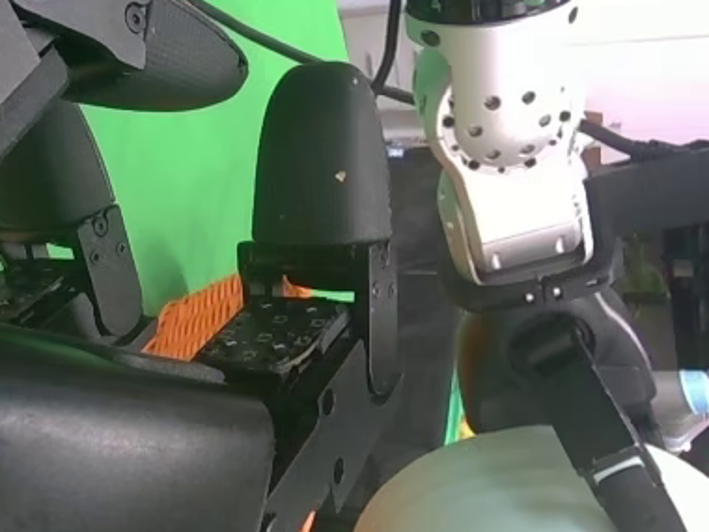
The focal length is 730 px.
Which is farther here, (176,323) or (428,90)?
(176,323)

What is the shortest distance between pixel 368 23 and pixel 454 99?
6.367ft

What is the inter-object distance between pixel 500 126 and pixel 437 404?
0.87 metres

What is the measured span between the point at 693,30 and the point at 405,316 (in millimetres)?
1642

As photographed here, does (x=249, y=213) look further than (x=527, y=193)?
Yes

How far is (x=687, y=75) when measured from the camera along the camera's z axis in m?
2.37

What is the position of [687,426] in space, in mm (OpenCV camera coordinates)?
(576, 279, 1331)

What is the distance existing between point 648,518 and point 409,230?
1.02 meters

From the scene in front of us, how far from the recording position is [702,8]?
7.330 ft

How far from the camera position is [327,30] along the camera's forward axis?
832 mm

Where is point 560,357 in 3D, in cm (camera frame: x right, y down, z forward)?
(8.4, 3.8, 31.1)

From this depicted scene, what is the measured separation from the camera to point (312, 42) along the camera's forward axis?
78.0 cm

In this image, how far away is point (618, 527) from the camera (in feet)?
0.96

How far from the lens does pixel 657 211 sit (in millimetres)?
292

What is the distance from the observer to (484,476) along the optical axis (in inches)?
12.91

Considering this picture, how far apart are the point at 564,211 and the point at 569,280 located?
0.103 ft

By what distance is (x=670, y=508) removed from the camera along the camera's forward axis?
11.37 inches

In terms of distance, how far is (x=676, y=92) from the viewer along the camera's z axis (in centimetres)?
241.5

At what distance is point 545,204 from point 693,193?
5.6 centimetres

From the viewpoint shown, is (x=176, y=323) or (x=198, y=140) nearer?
(x=176, y=323)

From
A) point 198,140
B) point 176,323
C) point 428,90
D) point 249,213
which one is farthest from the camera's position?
point 249,213

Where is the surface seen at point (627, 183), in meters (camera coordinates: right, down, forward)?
(0.104, -0.032, 0.289)

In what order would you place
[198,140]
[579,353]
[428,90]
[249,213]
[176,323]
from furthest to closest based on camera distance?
[249,213] > [198,140] > [176,323] > [579,353] > [428,90]
